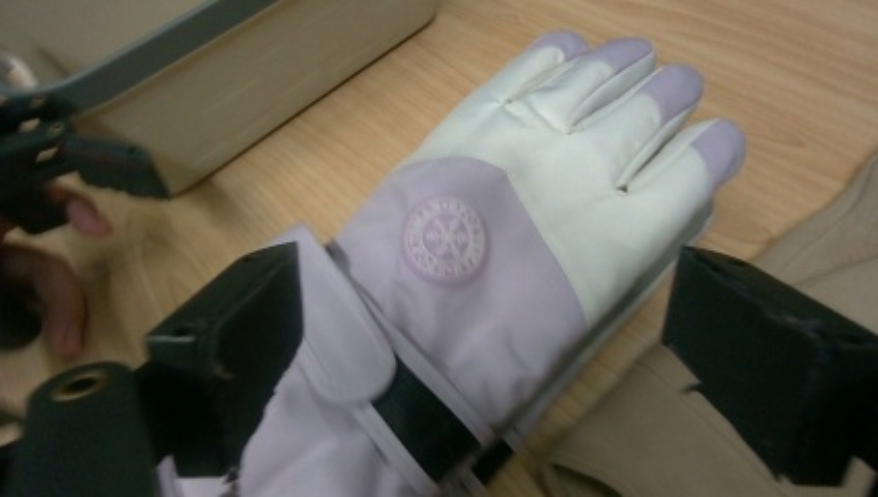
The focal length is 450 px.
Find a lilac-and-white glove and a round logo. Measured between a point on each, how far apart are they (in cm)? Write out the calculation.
Lilac-and-white glove: pixel (529, 222), depth ≈ 15.1 cm
Round logo: pixel (444, 232), depth ≈ 14.5 cm
Offset in the image plane ≈ 2.9 cm
Depth offset = 15.1 − 14.5 = 0.6 cm
Distance = √(offset in the image plane² + depth offset²) = √(2.9² + 0.6²) = 3.0 cm
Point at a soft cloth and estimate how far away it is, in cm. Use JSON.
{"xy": [653, 446], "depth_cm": 16.7}
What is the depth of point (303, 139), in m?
0.288
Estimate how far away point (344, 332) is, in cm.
13.9
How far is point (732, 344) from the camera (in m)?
0.074
